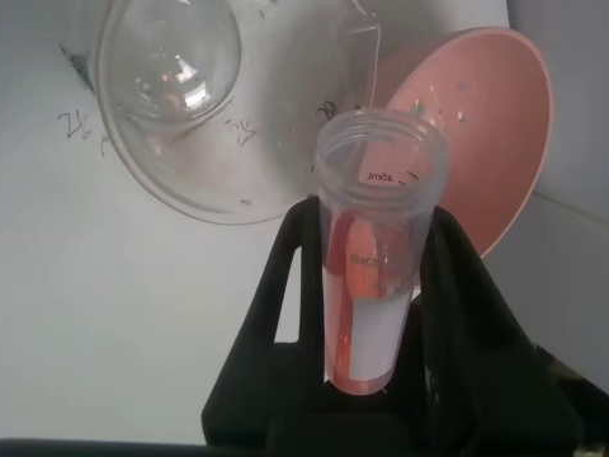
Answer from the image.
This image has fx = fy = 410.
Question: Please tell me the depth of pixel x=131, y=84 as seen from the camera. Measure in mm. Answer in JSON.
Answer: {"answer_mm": 193}

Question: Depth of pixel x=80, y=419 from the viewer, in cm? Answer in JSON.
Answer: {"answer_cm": 26.2}

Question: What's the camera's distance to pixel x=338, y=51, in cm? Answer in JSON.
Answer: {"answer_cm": 23.6}

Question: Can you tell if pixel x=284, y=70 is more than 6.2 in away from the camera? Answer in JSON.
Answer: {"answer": true}

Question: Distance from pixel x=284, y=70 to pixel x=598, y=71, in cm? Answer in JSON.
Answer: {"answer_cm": 21.1}

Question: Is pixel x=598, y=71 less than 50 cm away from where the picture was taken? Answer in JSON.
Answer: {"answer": true}

